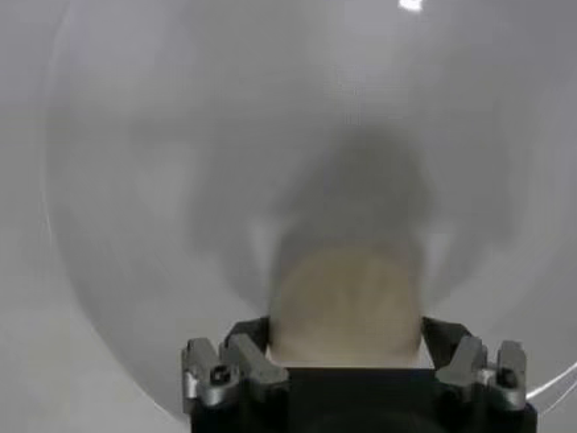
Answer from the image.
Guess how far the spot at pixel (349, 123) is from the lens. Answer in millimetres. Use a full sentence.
From the viewpoint of this photo, the spot at pixel (349, 123) is 234 mm away.
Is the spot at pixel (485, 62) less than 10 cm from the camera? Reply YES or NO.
NO.
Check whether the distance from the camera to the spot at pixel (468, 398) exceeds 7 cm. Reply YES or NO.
YES.
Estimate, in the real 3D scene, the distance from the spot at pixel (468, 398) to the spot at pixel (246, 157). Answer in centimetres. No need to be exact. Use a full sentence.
The vector from the spot at pixel (468, 398) to the spot at pixel (246, 157) has a length of 16 cm.
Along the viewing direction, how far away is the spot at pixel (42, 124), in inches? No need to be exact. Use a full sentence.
The camera sees the spot at pixel (42, 124) at a depth of 8 in.
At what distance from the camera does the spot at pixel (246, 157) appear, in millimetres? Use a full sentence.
From where the picture was taken, the spot at pixel (246, 157) is about 236 mm away.
